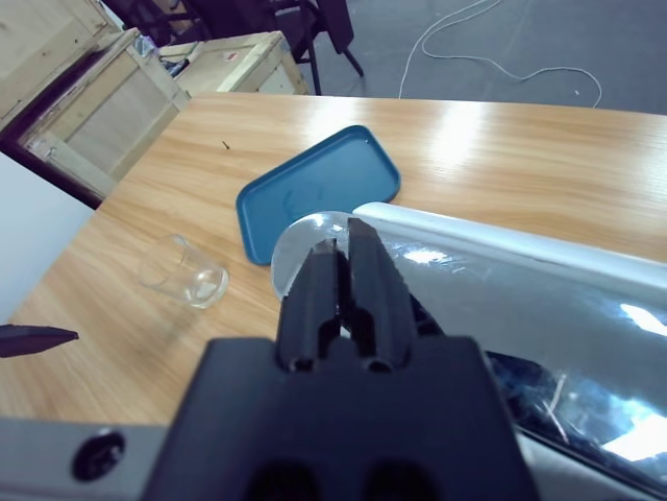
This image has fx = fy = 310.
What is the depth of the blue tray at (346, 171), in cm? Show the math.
Real span ≈ 24.0 cm
Edge pixels: (241, 230), (386, 154)
Apparent span = sqrt((386 - 241)^2 + (230 - 154)^2) = 164 px
Depth = focal length * real span / apparent span = 310 * 24.0 / 164 = 45.4 cm
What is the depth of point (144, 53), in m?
0.87
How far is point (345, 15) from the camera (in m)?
1.51
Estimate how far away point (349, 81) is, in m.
1.98
